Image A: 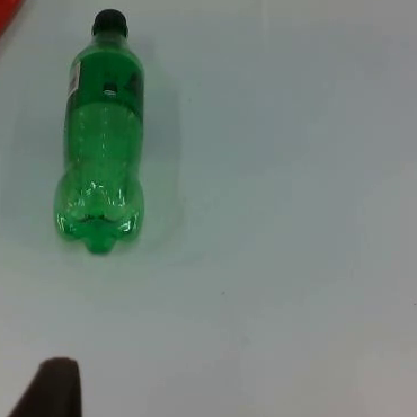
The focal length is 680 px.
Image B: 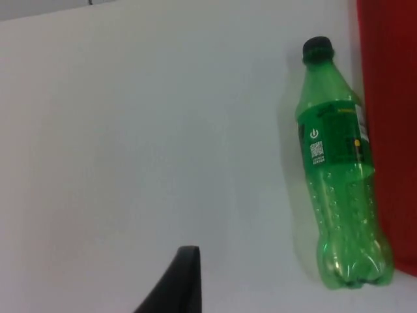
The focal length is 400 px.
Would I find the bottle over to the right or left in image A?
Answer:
Left.
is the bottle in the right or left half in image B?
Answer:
Right.
